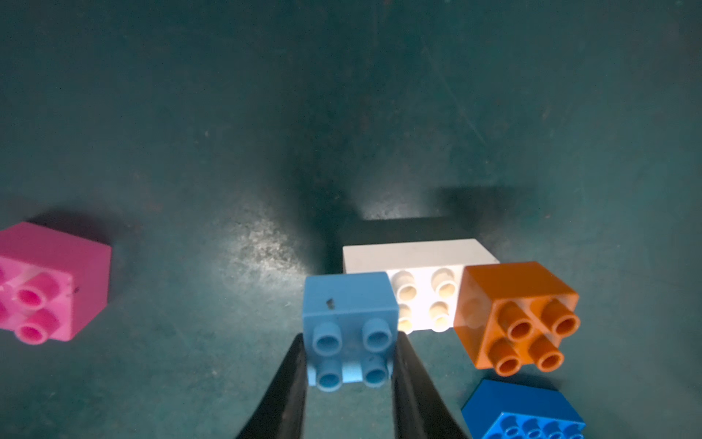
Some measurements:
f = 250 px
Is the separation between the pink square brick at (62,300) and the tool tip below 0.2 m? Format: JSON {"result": true}
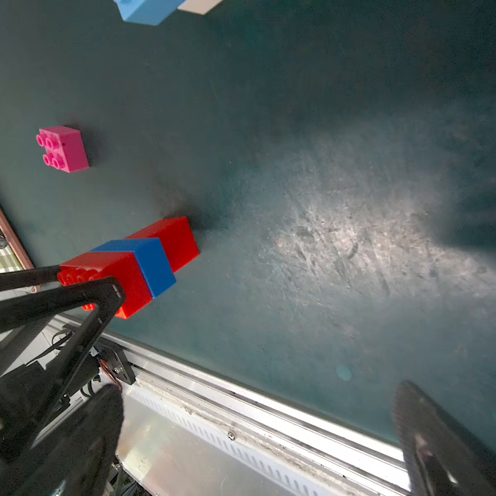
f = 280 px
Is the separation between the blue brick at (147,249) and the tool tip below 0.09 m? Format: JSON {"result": false}
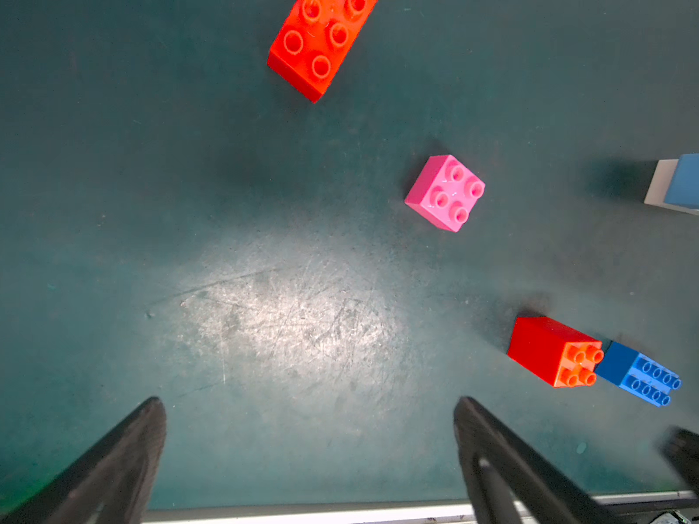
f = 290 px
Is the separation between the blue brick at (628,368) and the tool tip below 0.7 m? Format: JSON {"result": true}
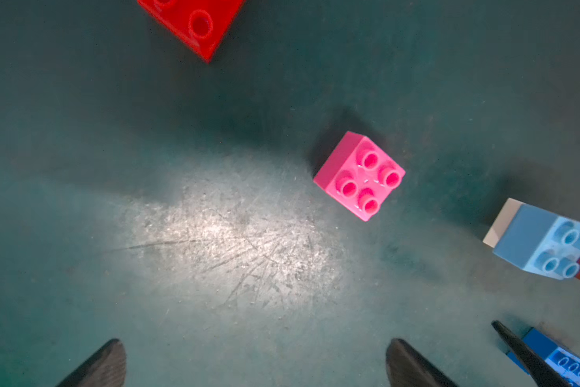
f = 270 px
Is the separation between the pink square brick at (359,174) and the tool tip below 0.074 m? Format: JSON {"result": false}
